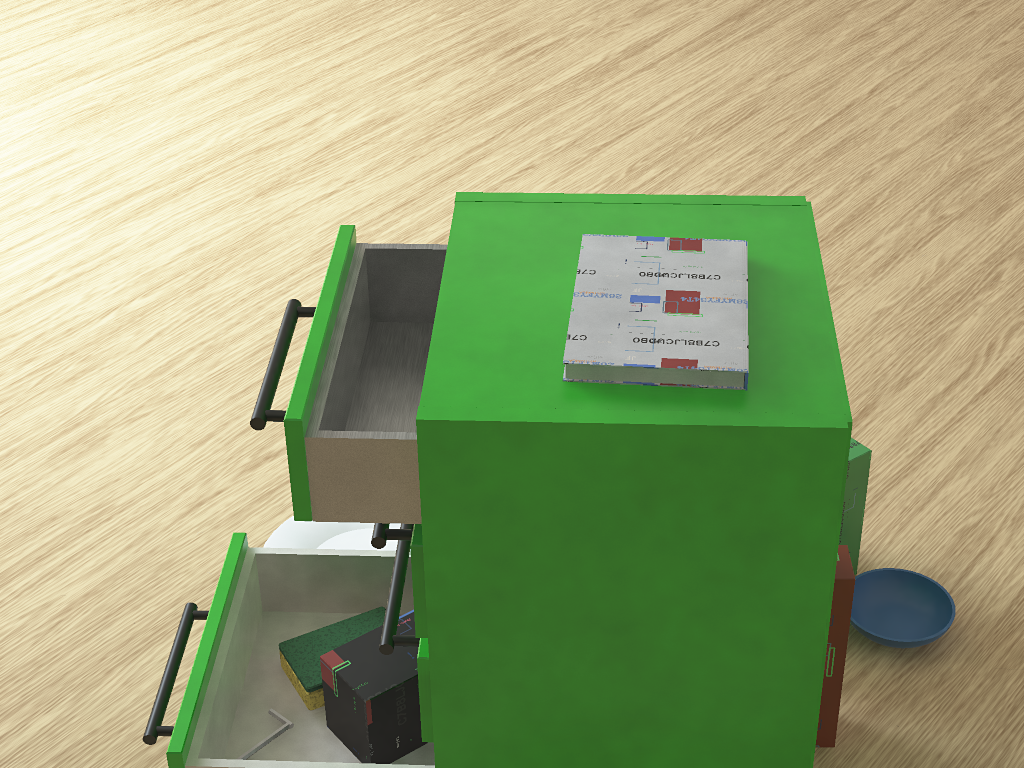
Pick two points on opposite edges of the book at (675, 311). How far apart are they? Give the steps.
Physical size ≈ 11.7 cm
Edges: (571, 307), (747, 315)
Size in the image = √((747 - 571)² + (315 - 307)²) = 176 px
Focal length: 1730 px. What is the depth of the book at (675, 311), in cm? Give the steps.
Distance from the camera = focal length · physical size / size in the image = 1730 · 11.7 / 176 = 115.0 cm
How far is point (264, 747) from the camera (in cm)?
139.7
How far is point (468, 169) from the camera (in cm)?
252.0
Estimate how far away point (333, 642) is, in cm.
146.0
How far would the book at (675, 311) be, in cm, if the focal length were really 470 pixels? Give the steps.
Distance from the camera = focal length · physical size / size in the image = 470 · 11.7 / 176 = 31.2 cm
